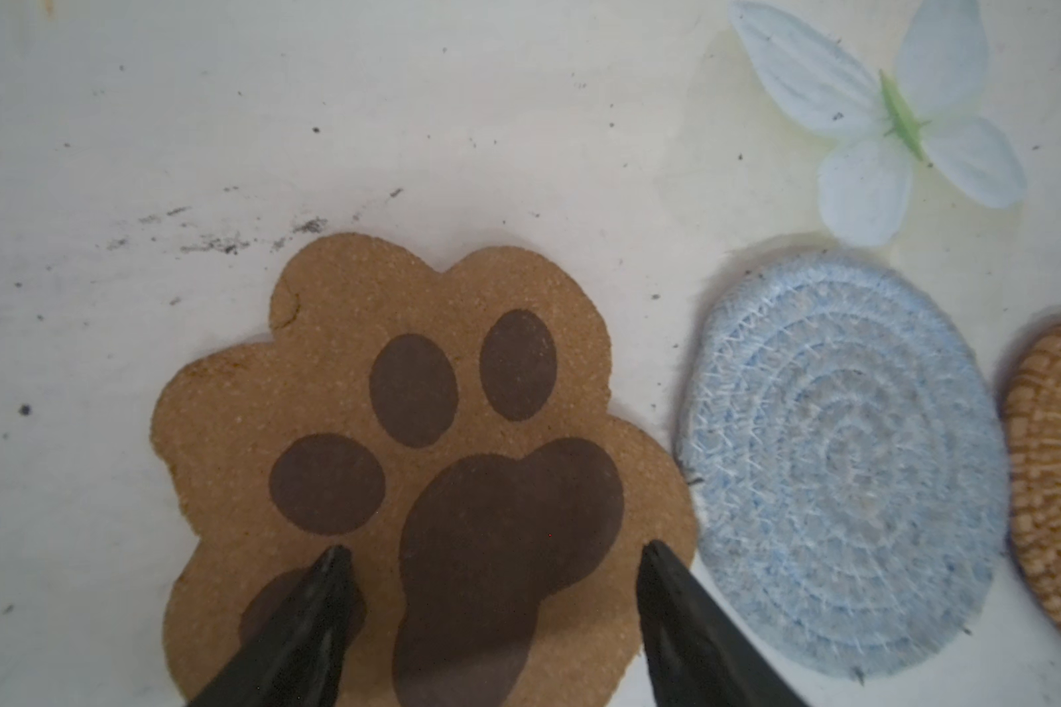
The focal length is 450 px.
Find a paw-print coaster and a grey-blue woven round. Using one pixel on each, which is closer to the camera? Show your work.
Paw-print coaster: at (416, 458), depth ≈ 10.5 cm
Grey-blue woven round: at (843, 472), depth ≈ 12.5 cm
Compare the depths: 10.5 < 12.5
Closer: paw-print coaster
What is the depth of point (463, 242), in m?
0.12
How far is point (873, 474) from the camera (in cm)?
12.6
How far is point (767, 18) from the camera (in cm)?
14.6
